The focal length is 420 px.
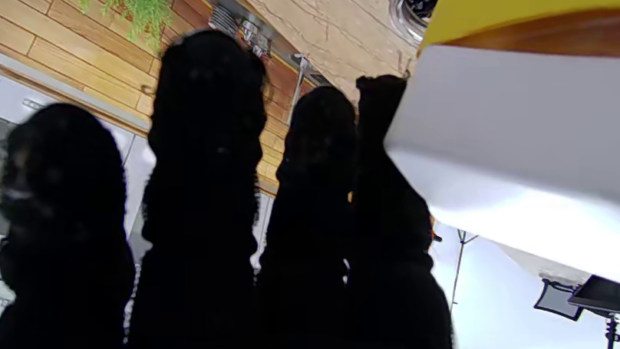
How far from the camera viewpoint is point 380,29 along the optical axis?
535mm

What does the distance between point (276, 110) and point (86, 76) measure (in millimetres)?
371

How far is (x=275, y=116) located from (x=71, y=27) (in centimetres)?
39.5

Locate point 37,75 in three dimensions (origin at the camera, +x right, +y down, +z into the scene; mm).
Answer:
(-320, -116, 448)

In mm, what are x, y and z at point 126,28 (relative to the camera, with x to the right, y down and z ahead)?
(-253, -201, 537)

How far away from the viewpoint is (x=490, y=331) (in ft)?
9.934

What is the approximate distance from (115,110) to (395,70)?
402mm

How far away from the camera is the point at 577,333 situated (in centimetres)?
300.5

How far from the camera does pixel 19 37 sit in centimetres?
43.1

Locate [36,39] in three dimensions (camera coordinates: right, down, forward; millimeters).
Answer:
(-322, -159, 446)

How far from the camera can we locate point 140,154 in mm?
561

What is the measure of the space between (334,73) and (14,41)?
454mm

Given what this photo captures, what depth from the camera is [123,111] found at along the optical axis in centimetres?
53.9

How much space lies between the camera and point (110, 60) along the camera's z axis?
1.708ft

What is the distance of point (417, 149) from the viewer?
0.322 ft

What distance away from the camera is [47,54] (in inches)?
17.96
